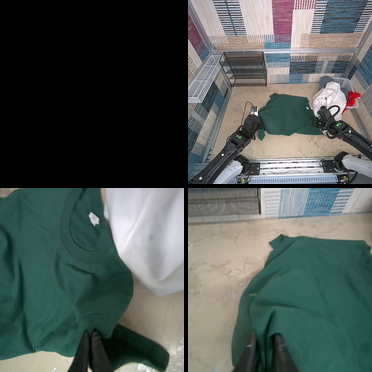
For alignment with the green t-shirt at (322,299), would you move the gripper left or right? -> My answer: right.
Along the approach direction, how far is the green t-shirt at (322,299) past the fingertips? -> Estimated 0.15 metres.
